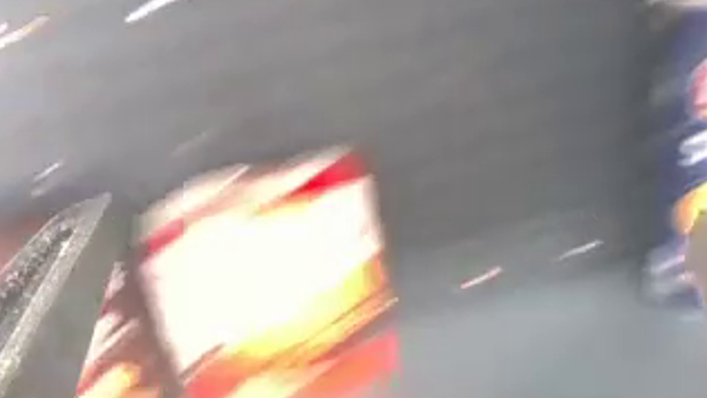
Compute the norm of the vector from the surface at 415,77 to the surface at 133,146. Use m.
0.080 metres
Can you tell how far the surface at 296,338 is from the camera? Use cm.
32.6 centimetres
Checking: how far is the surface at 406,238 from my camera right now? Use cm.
25.9 centimetres
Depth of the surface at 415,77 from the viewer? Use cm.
21.2 centimetres
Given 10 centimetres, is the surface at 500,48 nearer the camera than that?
No
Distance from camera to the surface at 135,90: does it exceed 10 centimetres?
Yes
